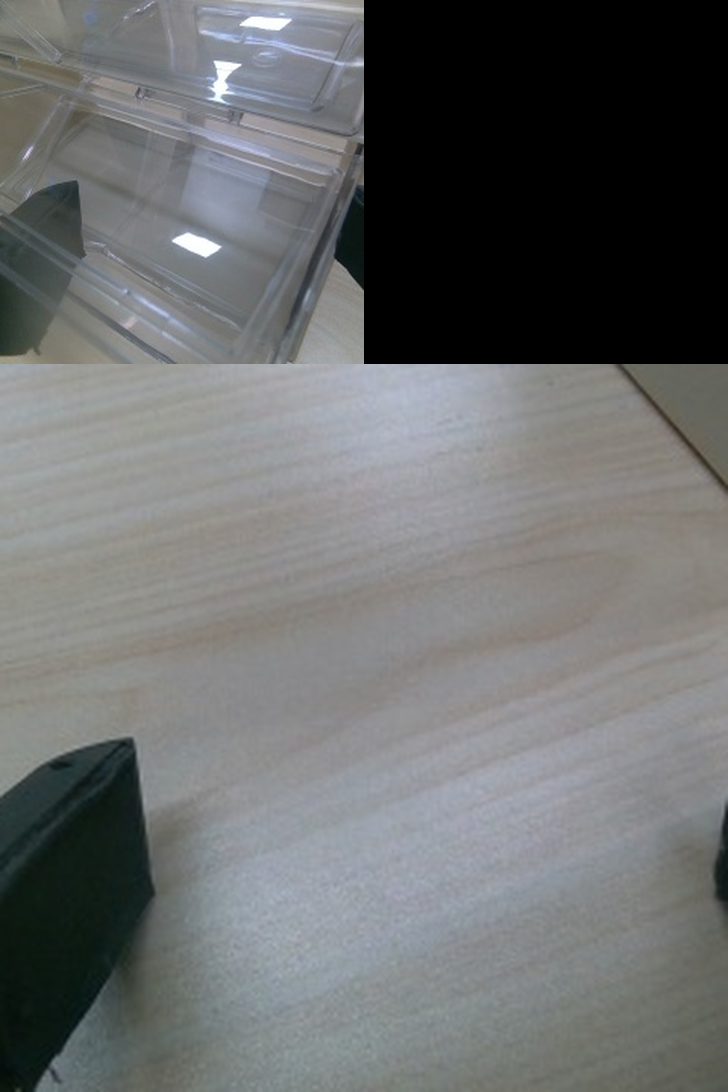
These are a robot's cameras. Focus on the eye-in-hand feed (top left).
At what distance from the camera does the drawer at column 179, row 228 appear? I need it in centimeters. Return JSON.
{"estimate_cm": 23.8}
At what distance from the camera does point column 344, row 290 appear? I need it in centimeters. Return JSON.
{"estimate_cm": 19.7}
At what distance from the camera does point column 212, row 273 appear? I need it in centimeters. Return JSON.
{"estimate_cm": 21.5}
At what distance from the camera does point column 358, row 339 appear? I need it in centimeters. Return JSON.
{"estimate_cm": 17.8}
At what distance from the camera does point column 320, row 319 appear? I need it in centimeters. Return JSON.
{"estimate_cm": 18.7}
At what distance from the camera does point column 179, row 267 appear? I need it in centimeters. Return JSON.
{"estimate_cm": 22.1}
